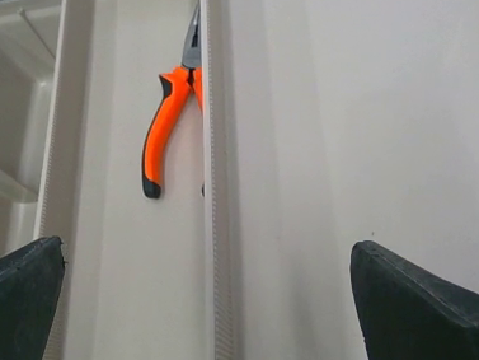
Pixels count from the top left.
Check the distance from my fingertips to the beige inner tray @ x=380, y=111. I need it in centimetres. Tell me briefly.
14.9 cm, roughly.
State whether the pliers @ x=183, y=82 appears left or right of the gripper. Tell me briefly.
Left, as far as I can tell.
